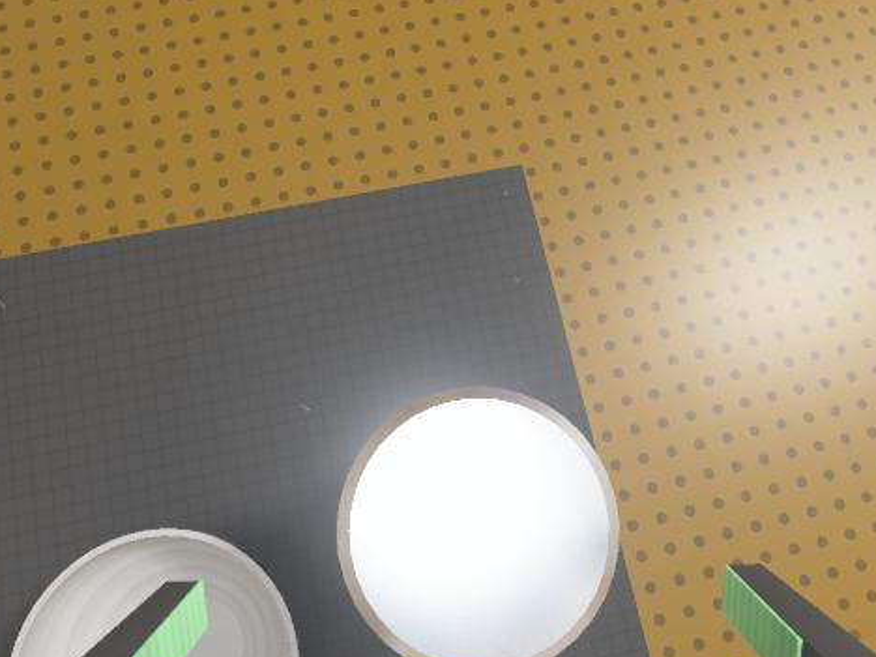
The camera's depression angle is 74°.
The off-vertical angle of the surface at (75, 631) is 44°.
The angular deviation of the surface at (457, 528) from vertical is 90°.
